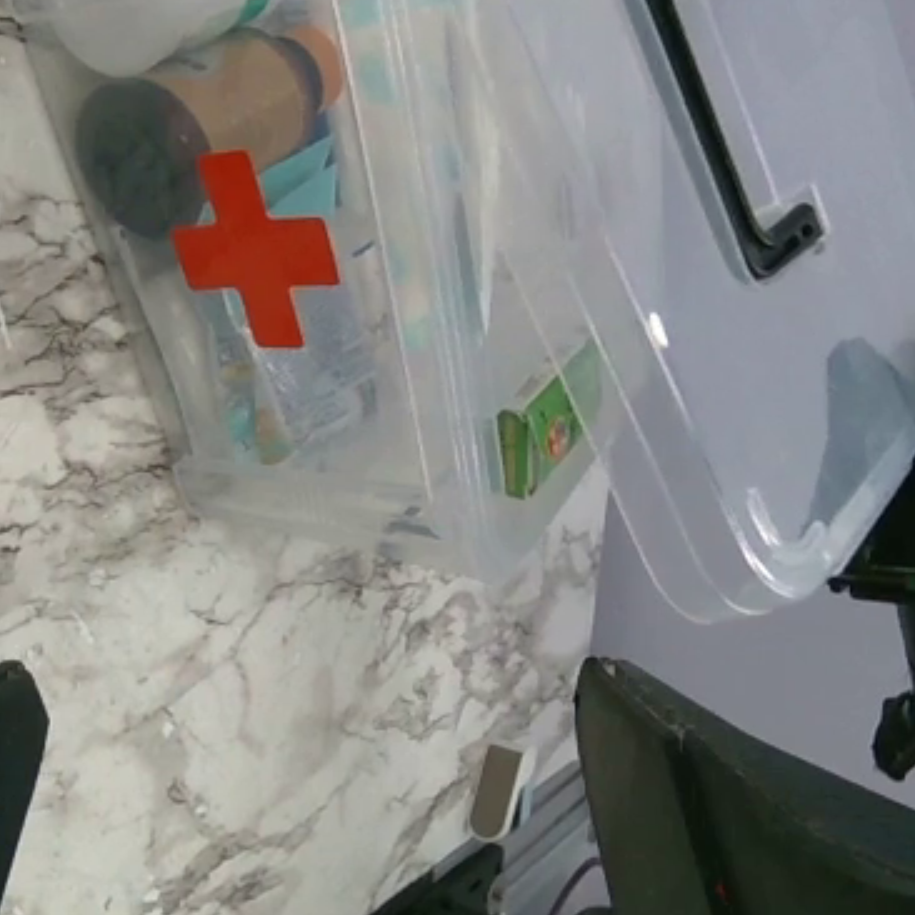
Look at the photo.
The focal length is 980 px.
Operator: Give the along-axis distance from the fingertip plane to the black handle. Report lengths in m. No need to be exact.
Robot: 0.13 meters
Operator: nearest to the jaws — the box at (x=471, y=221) or the white bottle?
Robot: the box
Operator: left or right for the black handle
Robot: right
